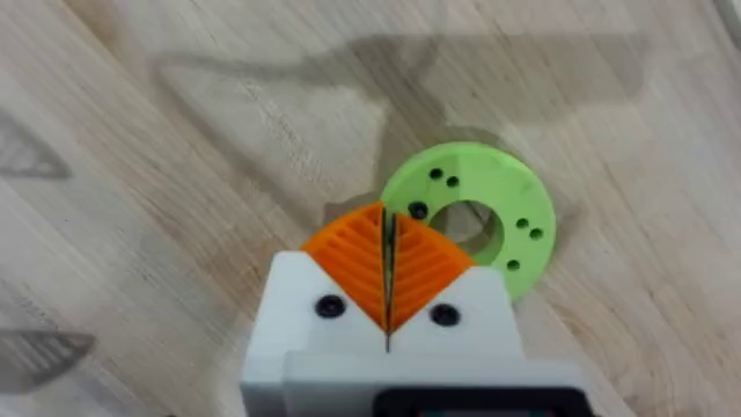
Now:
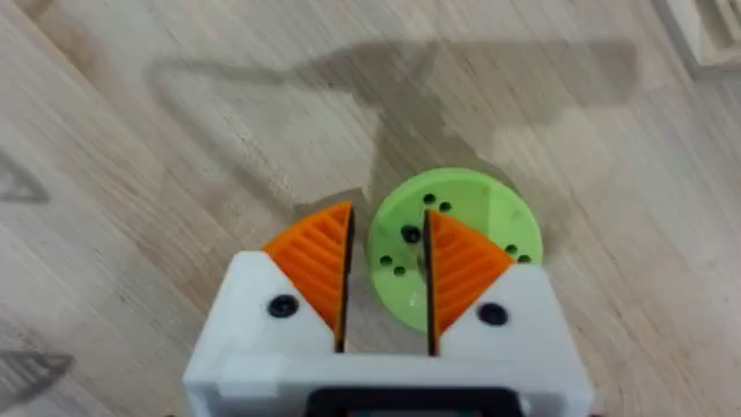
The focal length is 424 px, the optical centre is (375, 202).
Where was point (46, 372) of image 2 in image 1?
[69, 352]
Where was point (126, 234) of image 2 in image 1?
[149, 211]
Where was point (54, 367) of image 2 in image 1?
[77, 348]
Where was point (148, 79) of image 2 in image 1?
[171, 50]
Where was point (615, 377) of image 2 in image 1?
[647, 358]
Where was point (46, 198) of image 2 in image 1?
[69, 175]
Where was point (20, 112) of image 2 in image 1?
[41, 86]
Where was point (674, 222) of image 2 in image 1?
[712, 198]
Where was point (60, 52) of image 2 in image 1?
[82, 23]
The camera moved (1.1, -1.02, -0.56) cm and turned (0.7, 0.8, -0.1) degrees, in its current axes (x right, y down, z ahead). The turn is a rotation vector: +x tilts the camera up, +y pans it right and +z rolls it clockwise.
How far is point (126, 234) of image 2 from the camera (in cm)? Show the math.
Match in image 1: (149, 211)
Lens distortion: small
Corrected for the turn = (149, 211) rotated by (-0.7, -0.8, 0.1) degrees = (141, 216)
Shift in y = 216 - 234 = -18 px
Pixels from centre = 216 - 202 = 14 px
Depth = (focal length · move down - pixels from centre · move ahead) / shift = (424 · (-1.02) - 14 · (-0.56)) / (-18) = (-432.48 - (-7.84)) / (-18) = -424.64 / (-18) = 23.6 cm
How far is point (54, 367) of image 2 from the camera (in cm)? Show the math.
Match in image 1: (77, 348)
Lens distortion: small
Corrected for the turn = (77, 348) rotated by (-0.7, -0.8, 0.1) degrees = (66, 355)
Shift in x = 66 - 54 = 12 px
Pixels from centre = 66 - 375 = -309 px
Depth = (focal length · move right - pixels from centre · move ahead) / shift = (424 · 1.1 - (-309) · (-0.56)) / 12 = (466.4 - 173.04) / 12 = 293.36 / 12 = 24.4 cm
